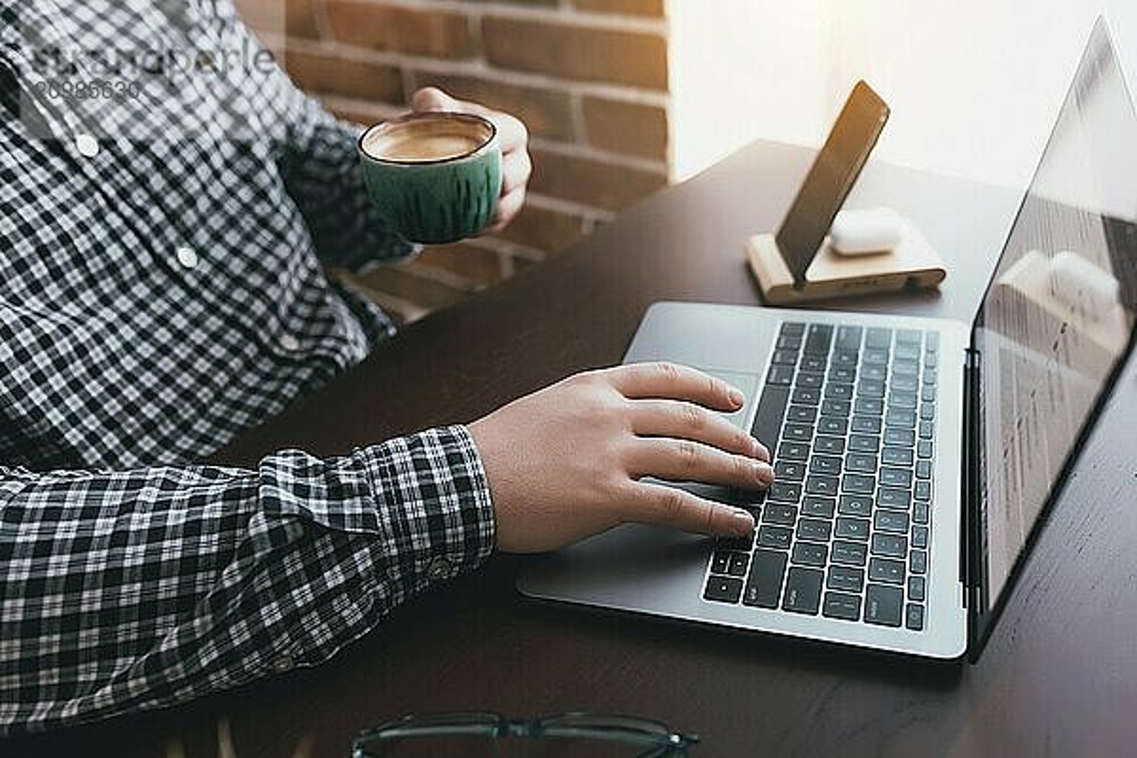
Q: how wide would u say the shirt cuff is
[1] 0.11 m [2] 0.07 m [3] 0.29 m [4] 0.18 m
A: 1
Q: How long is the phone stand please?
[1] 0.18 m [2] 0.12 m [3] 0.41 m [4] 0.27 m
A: 1
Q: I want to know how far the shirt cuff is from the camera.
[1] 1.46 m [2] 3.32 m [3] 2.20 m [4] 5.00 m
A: 1
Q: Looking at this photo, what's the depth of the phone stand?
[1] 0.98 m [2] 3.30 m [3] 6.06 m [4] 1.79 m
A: 4
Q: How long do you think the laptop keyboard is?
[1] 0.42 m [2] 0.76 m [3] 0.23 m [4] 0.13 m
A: 3
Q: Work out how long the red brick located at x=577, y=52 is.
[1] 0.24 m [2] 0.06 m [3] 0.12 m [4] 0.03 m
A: 1
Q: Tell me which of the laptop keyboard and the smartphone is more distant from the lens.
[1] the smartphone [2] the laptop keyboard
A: 1
